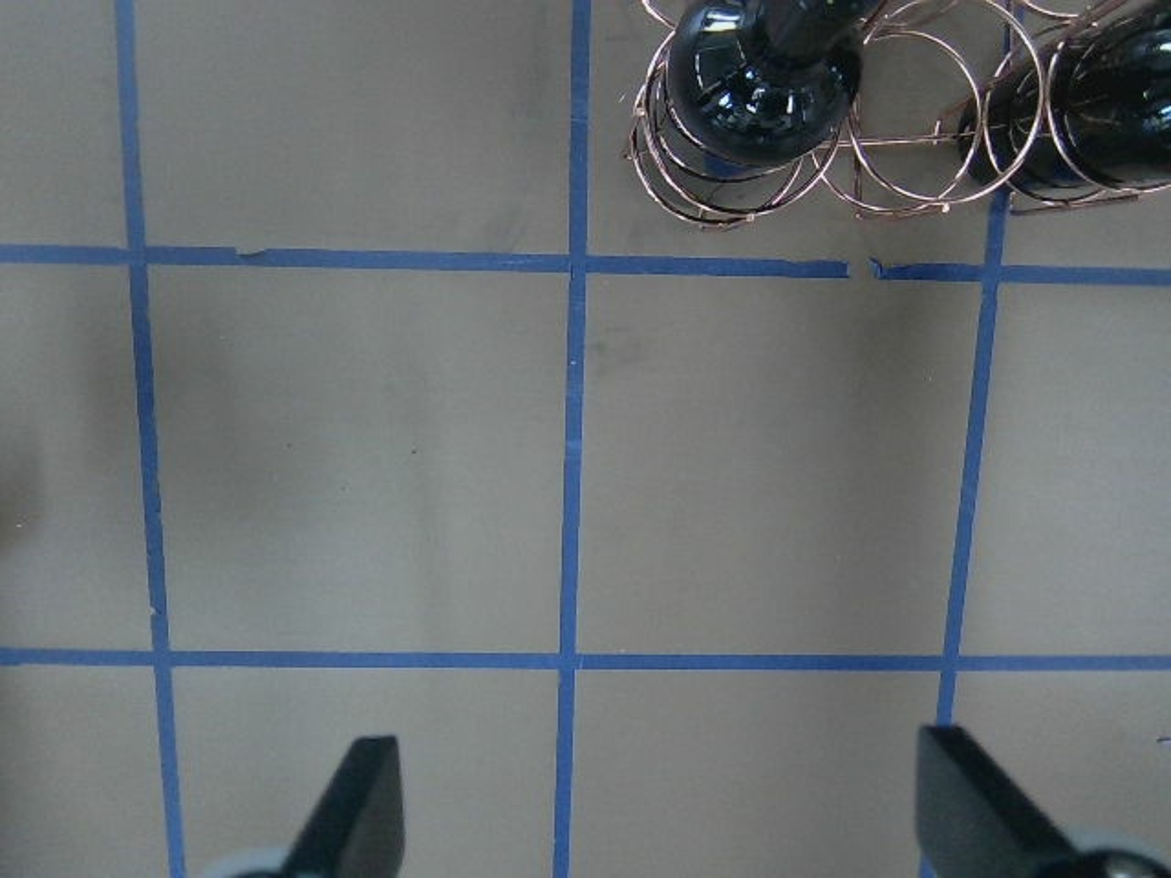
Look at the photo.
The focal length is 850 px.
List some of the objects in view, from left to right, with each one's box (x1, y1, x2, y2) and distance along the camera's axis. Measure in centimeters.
1. dark wine bottle: [666, 0, 880, 166], 29.3 cm
2. dark wine bottle: [970, 0, 1171, 198], 33.4 cm

